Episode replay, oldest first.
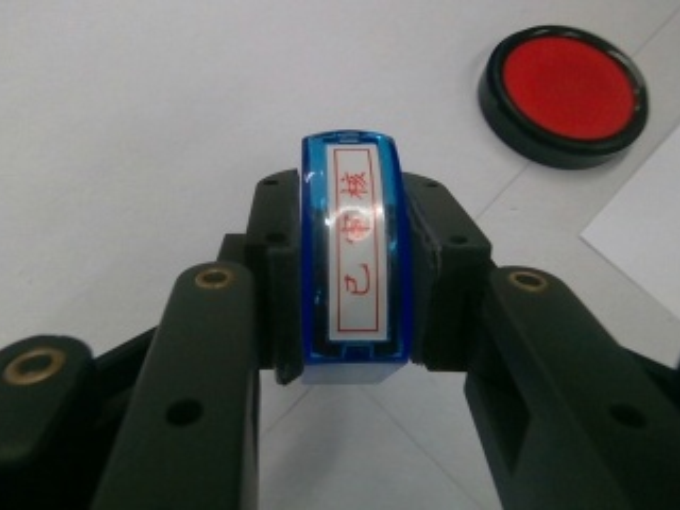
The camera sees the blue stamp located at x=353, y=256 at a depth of 9.8 centimetres.
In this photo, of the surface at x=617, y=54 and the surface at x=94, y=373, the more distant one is the surface at x=617, y=54.
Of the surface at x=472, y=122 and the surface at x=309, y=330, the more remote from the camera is the surface at x=472, y=122.
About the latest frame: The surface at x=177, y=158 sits 17.9 centimetres from the camera.
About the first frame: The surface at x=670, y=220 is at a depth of 19.1 centimetres.
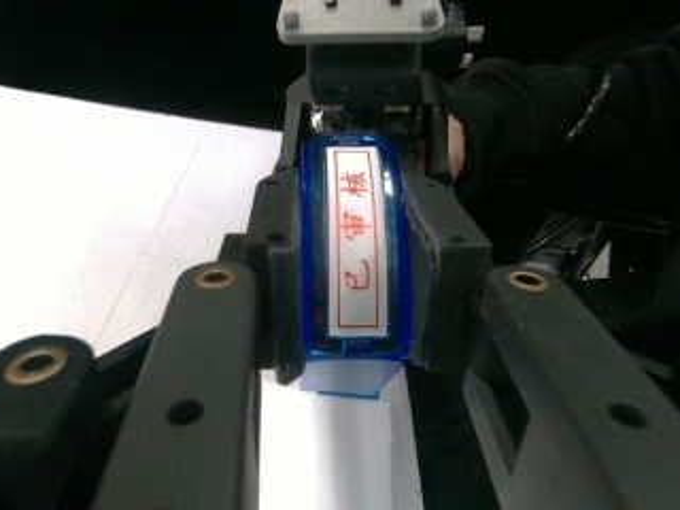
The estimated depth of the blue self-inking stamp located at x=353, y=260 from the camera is 9.9 centimetres.
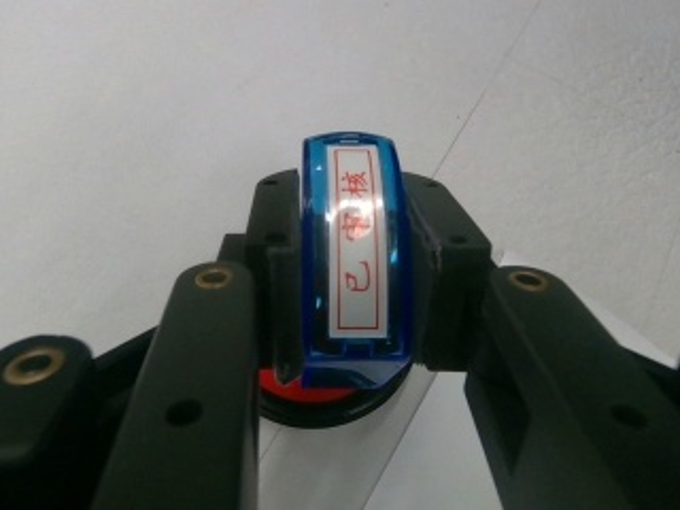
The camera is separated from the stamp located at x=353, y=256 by 9.6 centimetres.
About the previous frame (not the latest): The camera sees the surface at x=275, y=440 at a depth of 25.3 centimetres.
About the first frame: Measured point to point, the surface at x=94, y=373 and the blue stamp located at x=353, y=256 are 5.4 centimetres apart.
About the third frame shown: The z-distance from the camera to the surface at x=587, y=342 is 6.7 centimetres.
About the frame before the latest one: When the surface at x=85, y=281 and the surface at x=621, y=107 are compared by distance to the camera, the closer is the surface at x=85, y=281.
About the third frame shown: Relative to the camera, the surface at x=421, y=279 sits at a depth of 9.2 centimetres.
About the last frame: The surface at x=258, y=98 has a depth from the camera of 18.6 centimetres.
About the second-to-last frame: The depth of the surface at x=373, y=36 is 16.2 centimetres.
